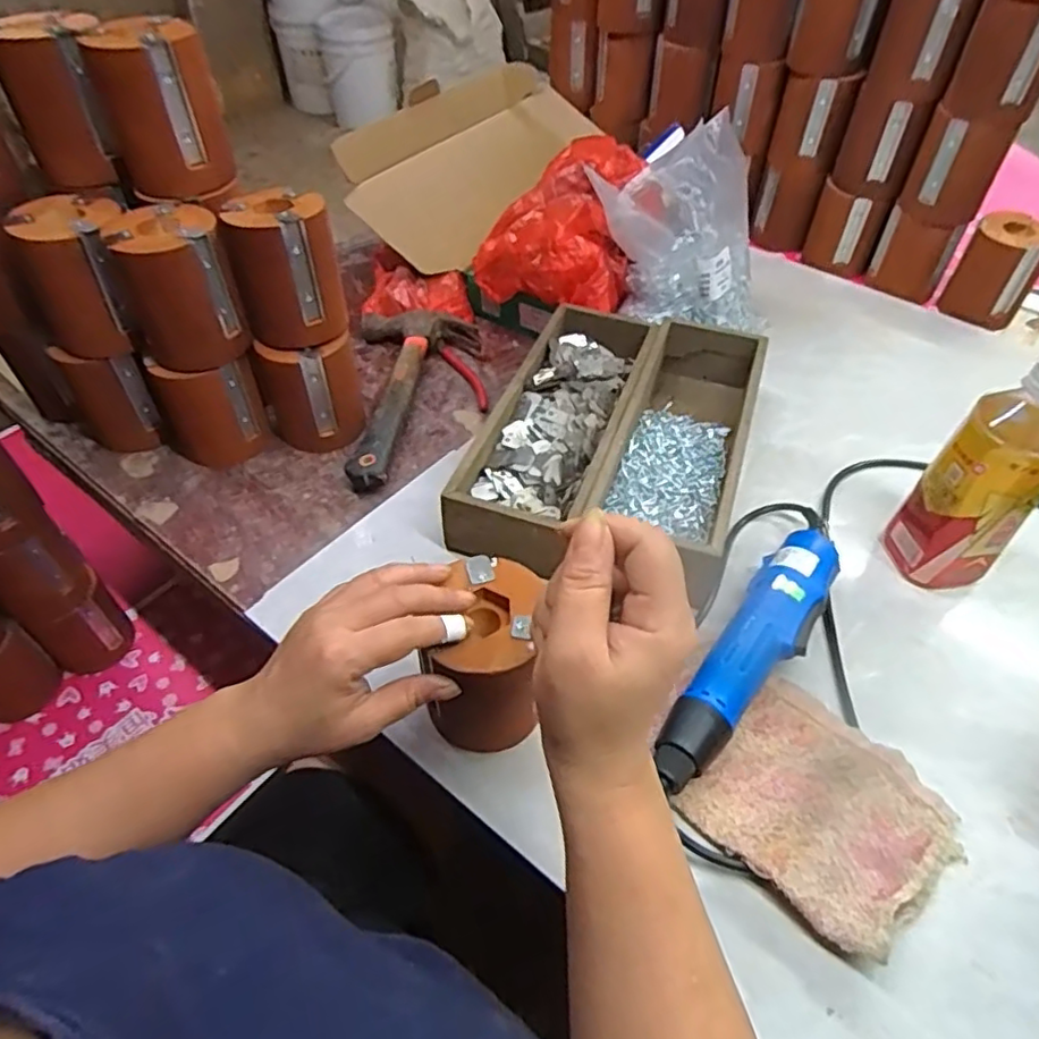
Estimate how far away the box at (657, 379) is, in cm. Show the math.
Endpoints: (443, 488), (725, 543)
True size ≈ 24.5 cm
Size in pixels = sqrt((725 - 443)^2 + (543 - 488)^2) = 287 px
Focal length ≈ 690 px
Distance = focal length * true size / size in pixels = 690 * 24.5 / 287 = 58.9 cm
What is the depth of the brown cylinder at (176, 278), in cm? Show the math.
Endpoints: (152, 204), (207, 370)
True size ≈ 13.5 cm
Size in pixels = sqrt((207 - 152)^2 + (370 - 204)^2) = 175 px
Distance = focal length * true size / size in pixels = 690 * 13.5 / 175 = 53.2 cm
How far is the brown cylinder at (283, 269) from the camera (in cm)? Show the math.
Endpoints: (265, 190), (305, 349)
True size ≈ 13.2 cm
Size in pixels = sqrt((305 - 265)^2 + (349 - 190)^2) = 164 px
Distance = focal length * true size / size in pixels = 690 * 13.2 / 164 = 55.5 cm
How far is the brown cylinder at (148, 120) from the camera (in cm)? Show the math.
Endpoints: (131, 16), (195, 202)
True size ≈ 14.9 cm
Size in pixels = sqrt((195 - 131)^2 + (202 - 16)^2) = 197 px
Distance = focal length * true size / size in pixels = 690 * 14.9 / 197 = 52.2 cm
